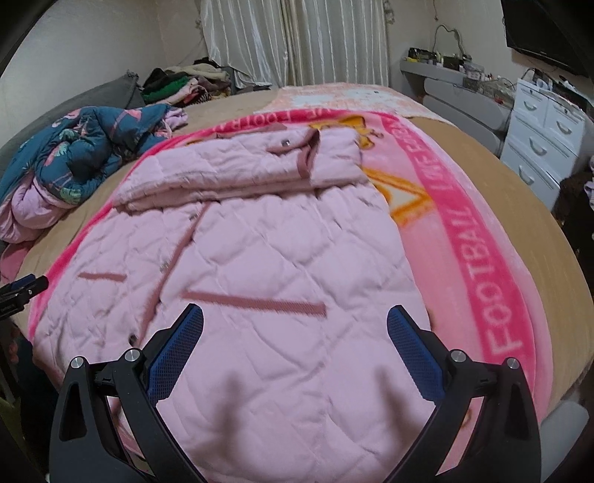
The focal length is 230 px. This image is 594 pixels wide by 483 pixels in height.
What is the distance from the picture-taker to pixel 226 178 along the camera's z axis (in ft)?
1.045

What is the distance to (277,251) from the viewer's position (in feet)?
0.789

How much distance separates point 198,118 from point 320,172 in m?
1.128

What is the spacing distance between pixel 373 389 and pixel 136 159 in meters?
1.078

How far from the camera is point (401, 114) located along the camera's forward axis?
0.676m

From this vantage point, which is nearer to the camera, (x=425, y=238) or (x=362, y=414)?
(x=362, y=414)

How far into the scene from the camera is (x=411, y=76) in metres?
1.872

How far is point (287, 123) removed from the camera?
0.633 m

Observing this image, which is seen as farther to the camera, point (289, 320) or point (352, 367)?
point (289, 320)

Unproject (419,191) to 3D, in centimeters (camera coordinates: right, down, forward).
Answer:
(20.3, -8.6, 32.5)

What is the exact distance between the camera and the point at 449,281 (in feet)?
0.686

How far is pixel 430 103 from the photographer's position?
153.2 centimetres

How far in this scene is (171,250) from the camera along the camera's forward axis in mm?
262

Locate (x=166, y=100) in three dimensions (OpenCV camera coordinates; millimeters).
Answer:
(-1201, -1338, 1554)

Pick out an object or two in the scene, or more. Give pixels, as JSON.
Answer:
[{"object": "bundled duvet", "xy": [85, 149]}]

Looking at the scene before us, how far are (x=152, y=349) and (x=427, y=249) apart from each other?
28.1 centimetres

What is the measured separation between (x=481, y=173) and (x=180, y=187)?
2.008 feet

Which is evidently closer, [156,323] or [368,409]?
[368,409]
